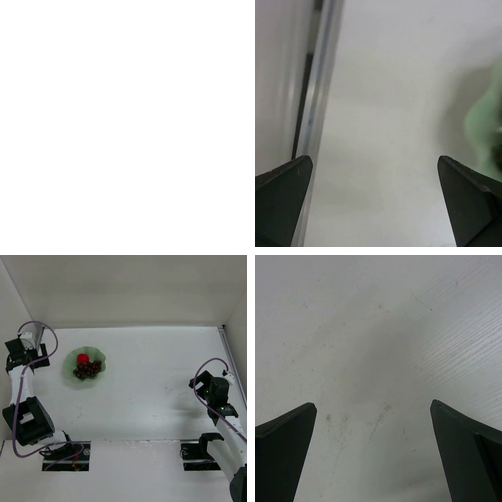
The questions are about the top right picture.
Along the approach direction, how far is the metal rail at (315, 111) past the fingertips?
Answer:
~0.143 m.
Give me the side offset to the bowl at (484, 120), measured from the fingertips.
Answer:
Right: 0.133 m.
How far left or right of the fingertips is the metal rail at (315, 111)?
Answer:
Left: 0.089 m.
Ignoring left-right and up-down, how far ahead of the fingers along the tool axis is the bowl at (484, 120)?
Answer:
~0.105 m.
